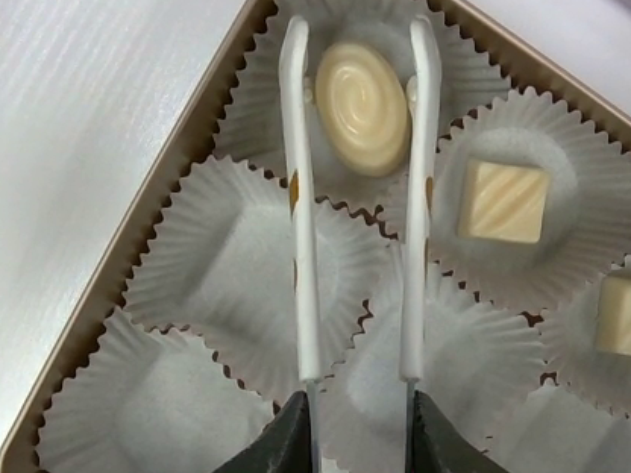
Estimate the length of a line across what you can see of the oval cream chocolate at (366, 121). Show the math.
Real span ~ 3.9 cm
Opposite edges: (346, 42), (380, 175)
Span in pixels = sqrt((380 - 346)**2 + (175 - 42)**2) = 137 px
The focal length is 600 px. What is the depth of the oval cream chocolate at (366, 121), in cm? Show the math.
Distance from the camera = focal length * real span / span in pixels = 600 * 3.9 / 137 = 17.1 cm
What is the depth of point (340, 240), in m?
0.186
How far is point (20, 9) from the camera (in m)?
0.195
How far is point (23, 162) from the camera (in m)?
0.205
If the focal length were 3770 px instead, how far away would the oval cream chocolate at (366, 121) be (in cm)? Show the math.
Distance from the camera = focal length * real span / span in pixels = 3770 * 3.9 / 137 = 107.3 cm
